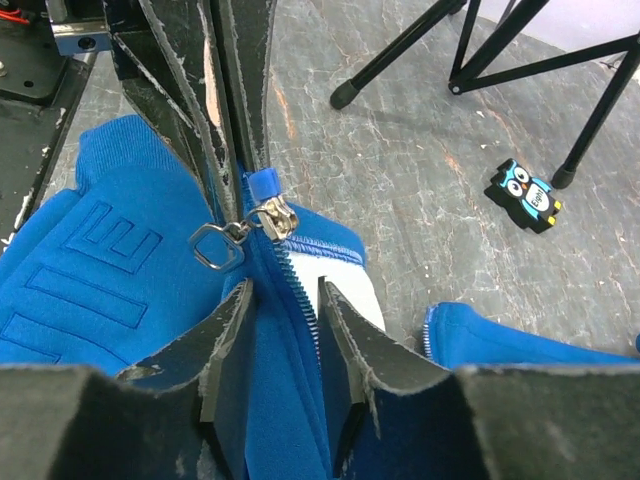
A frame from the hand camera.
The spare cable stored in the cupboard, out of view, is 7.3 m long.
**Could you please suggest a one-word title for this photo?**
Zipper

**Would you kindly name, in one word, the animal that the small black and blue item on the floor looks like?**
Owl

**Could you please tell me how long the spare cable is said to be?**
7.3 m

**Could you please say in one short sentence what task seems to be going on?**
A gripper seems to be working the zipper on a blue garment.

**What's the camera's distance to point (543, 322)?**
0.391 m

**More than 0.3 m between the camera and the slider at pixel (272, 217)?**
No

